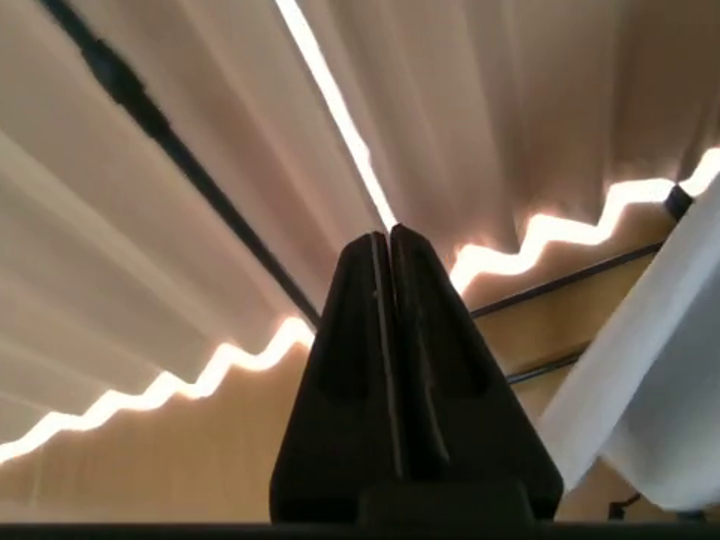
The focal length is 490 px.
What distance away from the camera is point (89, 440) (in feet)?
4.107

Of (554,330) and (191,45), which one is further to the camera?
(554,330)

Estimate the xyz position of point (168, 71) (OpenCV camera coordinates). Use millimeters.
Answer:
(-244, -254, 615)

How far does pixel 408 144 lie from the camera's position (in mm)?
749

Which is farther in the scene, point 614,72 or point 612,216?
point 612,216

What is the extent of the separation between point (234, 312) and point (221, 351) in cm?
20.0

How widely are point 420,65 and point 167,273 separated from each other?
0.545 meters

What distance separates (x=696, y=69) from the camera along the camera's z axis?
79.0 centimetres

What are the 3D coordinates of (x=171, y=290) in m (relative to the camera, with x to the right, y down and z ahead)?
(-0.352, 0.037, 0.906)

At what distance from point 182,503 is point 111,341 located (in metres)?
0.403

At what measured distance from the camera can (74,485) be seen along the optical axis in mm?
1201

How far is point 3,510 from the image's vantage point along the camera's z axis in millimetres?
1232

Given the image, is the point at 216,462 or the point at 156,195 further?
the point at 216,462

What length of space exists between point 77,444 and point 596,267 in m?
1.337

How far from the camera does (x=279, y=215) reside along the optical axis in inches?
33.84

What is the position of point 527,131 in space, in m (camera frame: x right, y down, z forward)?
(0.272, -0.227, 0.801)

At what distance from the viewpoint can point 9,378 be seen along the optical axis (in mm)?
1008

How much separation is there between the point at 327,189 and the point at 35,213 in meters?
0.455

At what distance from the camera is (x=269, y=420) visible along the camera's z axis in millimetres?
1117

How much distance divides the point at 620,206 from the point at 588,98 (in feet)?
1.058

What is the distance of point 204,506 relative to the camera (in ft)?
3.499
